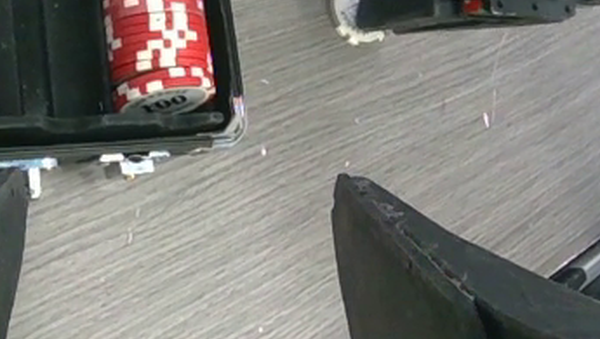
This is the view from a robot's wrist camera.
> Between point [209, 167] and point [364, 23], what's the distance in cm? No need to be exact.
11
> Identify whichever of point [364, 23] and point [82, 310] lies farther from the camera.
point [364, 23]
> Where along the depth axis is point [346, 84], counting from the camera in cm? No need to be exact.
38
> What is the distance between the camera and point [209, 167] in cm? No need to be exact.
33
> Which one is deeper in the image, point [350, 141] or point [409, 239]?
point [350, 141]
